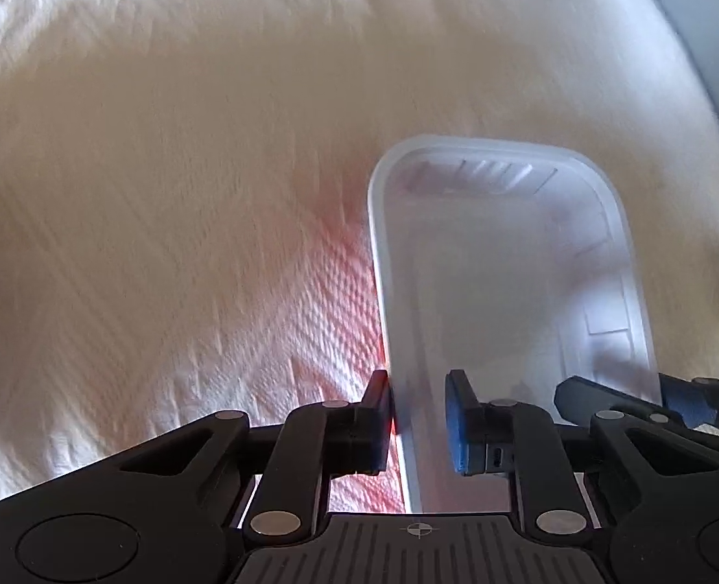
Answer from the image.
**Can you tell how far the point at (500, 277) is from the camera in centimeters? Digits only.**
19.7

**Could you work out the distance between the point at (391, 29) and the point at (611, 14) in centimeters? Digits only.**
19.1

**Estimate the distance between the camera and the point at (303, 510). Give it in centimeters. Digits only.**
6.6

**Work out how far the point at (391, 29) is from the camera's viewpoint. Give it in centimeters. Digits only.**
22.7

